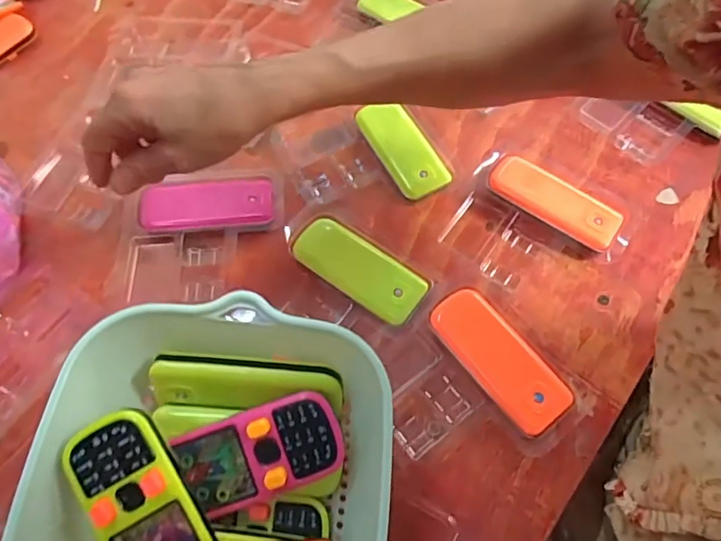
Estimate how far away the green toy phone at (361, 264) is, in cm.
38.9
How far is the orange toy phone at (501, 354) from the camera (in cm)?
35.6
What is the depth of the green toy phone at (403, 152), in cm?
43.7
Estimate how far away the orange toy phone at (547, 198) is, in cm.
41.2
